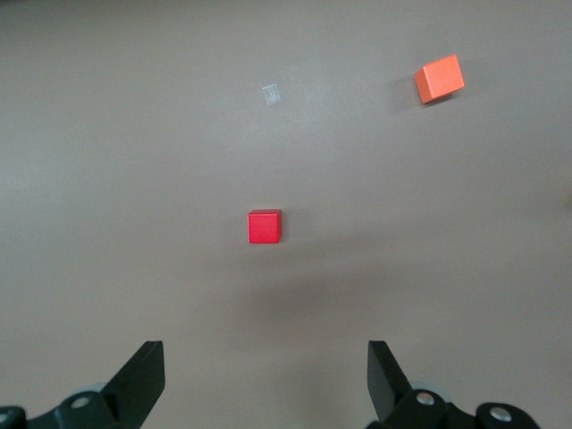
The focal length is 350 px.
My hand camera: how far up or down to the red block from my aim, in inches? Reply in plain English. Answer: About 0.6 inches up.
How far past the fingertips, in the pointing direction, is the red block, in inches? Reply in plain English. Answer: 15.1 inches along the approach axis.
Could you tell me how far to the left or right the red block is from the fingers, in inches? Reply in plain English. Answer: Just about 1.1 inches left.
